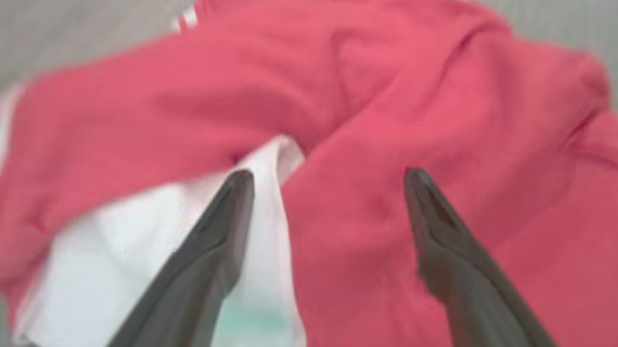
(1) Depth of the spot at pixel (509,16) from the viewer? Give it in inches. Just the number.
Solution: 8.2
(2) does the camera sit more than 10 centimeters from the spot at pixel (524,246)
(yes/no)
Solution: Yes
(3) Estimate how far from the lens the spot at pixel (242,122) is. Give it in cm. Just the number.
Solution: 14.1
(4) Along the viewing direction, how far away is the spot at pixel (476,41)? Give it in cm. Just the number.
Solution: 15.1
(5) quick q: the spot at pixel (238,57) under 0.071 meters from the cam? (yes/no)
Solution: No
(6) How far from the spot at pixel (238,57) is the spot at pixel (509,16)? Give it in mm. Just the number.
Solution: 162
